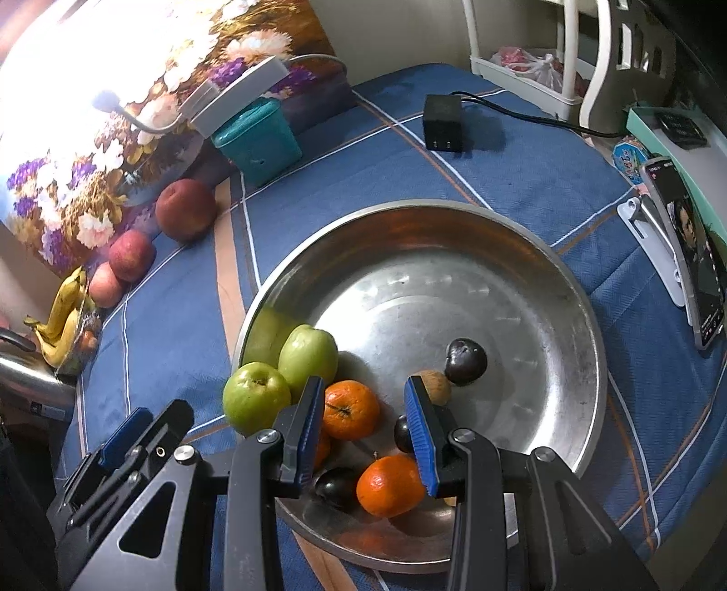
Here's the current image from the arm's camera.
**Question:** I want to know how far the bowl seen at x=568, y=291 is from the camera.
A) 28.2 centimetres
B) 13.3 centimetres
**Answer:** B

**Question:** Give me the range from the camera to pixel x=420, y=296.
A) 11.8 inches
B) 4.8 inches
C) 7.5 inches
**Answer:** C

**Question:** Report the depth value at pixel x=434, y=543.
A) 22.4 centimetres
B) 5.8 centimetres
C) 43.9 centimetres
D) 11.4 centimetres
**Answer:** D

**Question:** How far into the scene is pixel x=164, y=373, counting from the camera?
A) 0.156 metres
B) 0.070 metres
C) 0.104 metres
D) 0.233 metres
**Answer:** D

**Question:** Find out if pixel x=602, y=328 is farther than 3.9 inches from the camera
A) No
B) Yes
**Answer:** B

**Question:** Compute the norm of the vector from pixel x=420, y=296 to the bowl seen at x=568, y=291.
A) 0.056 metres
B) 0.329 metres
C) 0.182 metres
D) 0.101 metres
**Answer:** D

